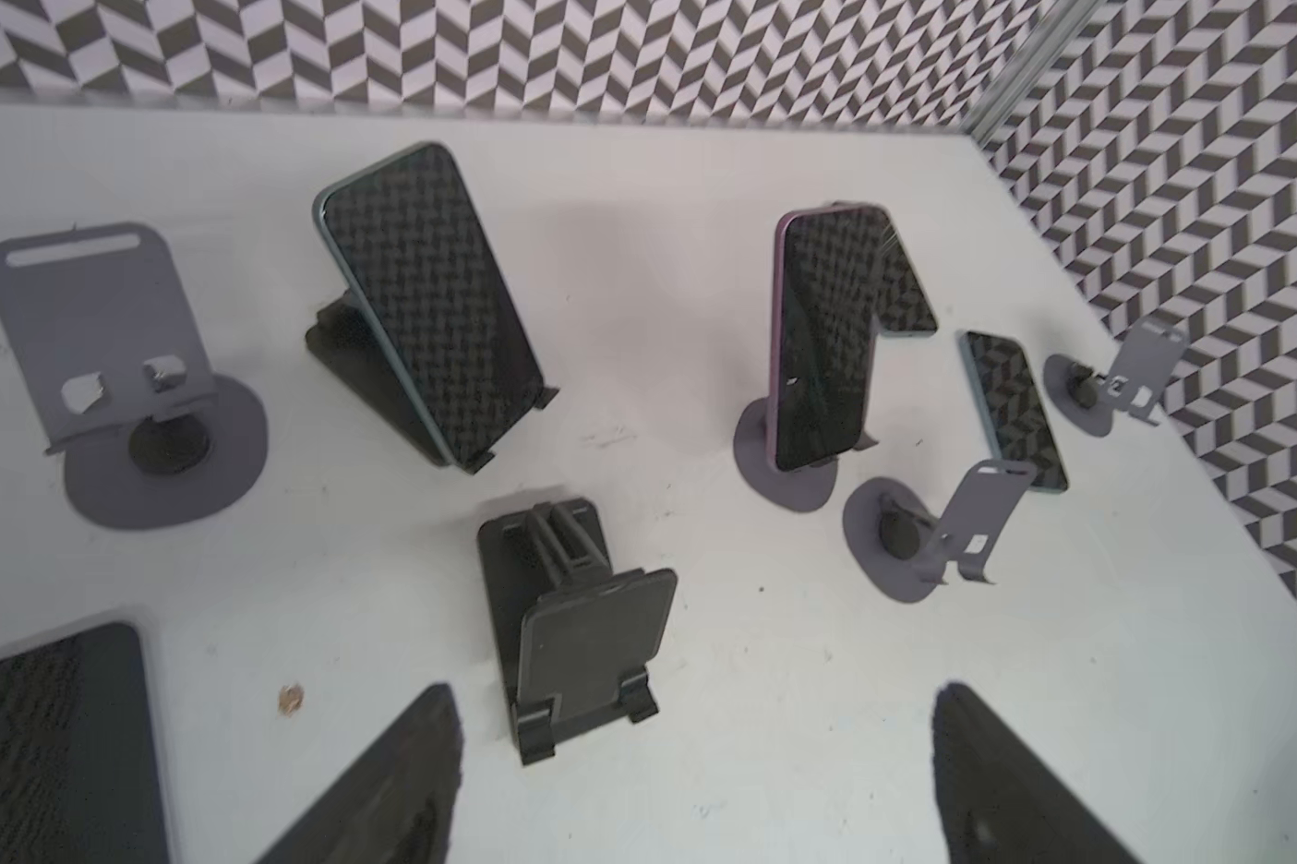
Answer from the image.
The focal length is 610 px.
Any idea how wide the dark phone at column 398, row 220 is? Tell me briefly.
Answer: About 7.1 cm, judging by the image.
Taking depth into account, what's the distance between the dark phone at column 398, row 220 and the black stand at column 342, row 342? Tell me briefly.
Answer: 12.9 cm or so.
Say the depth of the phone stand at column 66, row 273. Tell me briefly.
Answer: 25.7 cm or so.
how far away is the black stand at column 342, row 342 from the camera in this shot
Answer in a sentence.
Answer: I'd estimate 37.6 cm.
